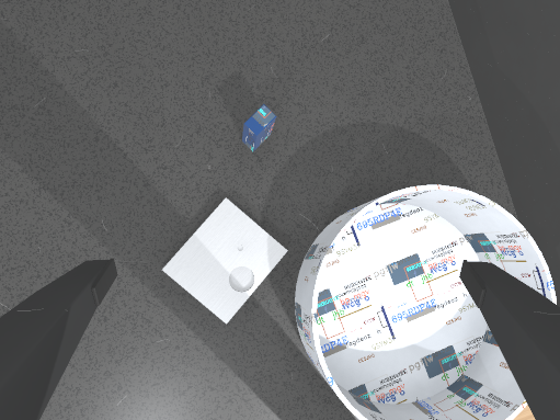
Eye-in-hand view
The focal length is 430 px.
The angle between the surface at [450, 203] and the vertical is 0 degrees.
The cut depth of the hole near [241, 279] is 0.6 cm.
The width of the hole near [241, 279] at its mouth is 2.8 cm.
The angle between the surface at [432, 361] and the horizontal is 0 degrees.
